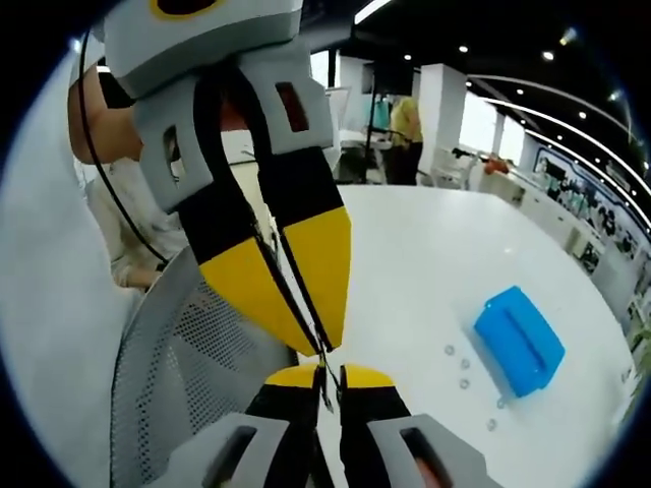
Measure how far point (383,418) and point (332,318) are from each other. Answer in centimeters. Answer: 3.9 centimetres
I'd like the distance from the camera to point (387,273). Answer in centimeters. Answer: 36.2 centimetres
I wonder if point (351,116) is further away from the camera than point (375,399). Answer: yes
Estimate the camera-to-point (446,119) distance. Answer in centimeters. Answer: 288.1 centimetres
